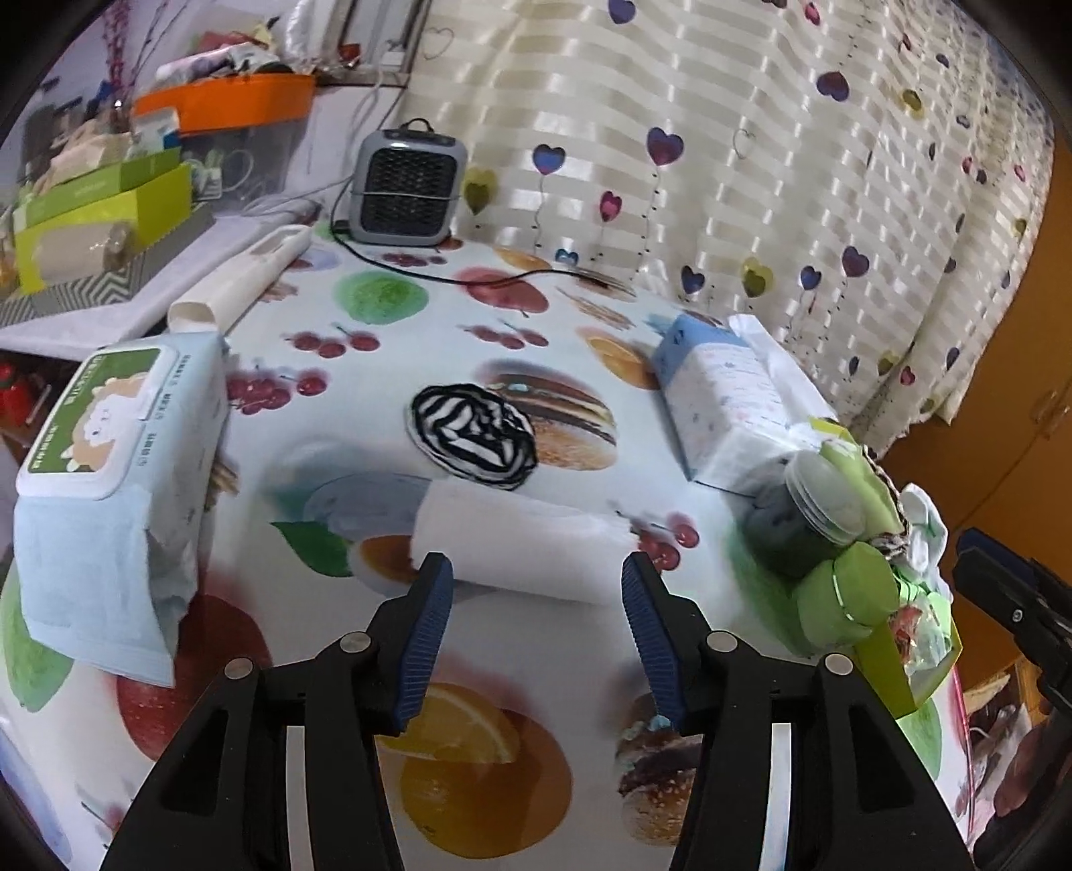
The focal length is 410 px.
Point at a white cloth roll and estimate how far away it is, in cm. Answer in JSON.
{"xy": [500, 539], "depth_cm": 17.4}
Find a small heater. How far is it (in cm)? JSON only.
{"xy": [407, 173], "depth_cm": 34.0}
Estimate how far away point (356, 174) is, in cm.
32.7
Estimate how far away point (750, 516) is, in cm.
25.5
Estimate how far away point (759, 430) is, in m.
0.229
